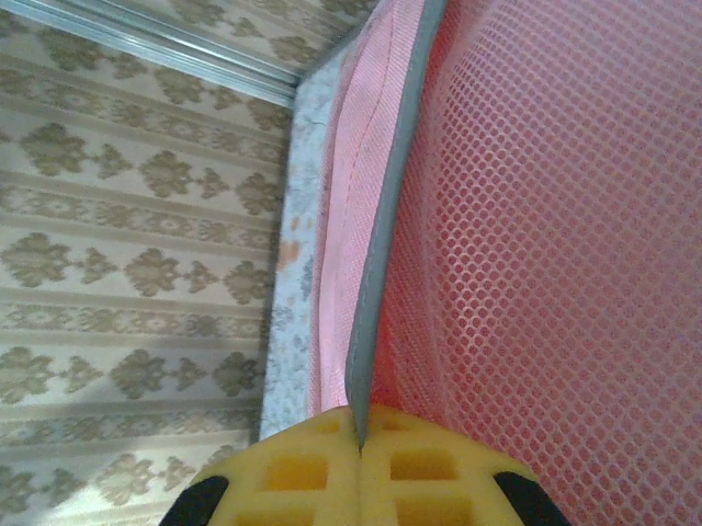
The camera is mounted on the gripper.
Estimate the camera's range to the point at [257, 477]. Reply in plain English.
The point at [257, 477] is at a depth of 6.4 cm.
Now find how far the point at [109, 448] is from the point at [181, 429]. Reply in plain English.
The actual distance between the point at [181, 429] and the point at [109, 448] is close to 9.2 cm.
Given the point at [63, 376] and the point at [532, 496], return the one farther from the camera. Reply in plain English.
Seen from the camera, of the point at [63, 376] and the point at [532, 496] the further one is the point at [63, 376].
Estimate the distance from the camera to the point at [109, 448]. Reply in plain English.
The point at [109, 448] has a depth from the camera of 56.5 cm.
